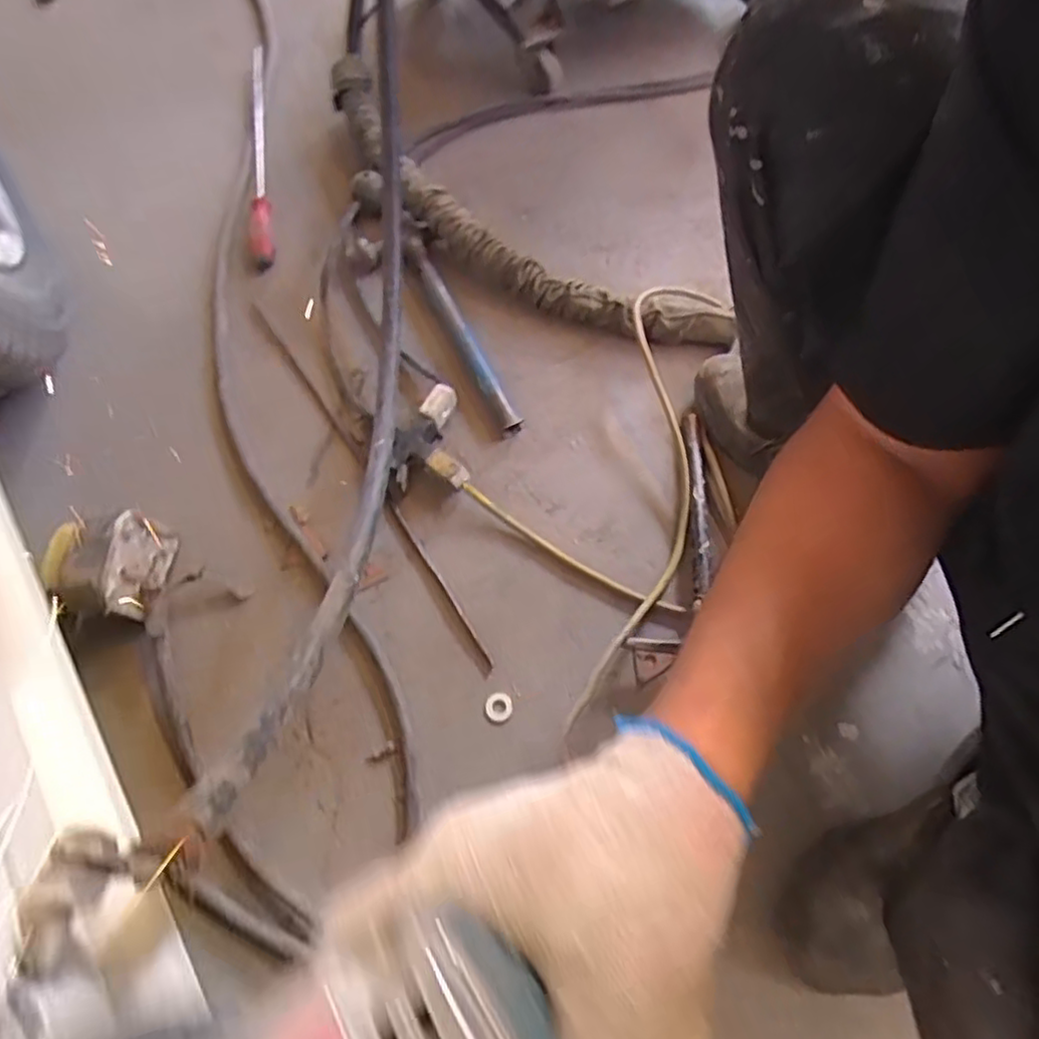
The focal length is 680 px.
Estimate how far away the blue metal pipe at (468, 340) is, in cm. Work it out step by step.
Endpoints: (411, 244), (517, 432)
Actual span ~ 23.6 cm
Span in the image = sqrt((517 - 411)**2 + (432 - 244)**2) = 216 px
Distance from the camera = focal length * actual span / span in the image = 680 * 23.6 / 216 = 74.3 cm
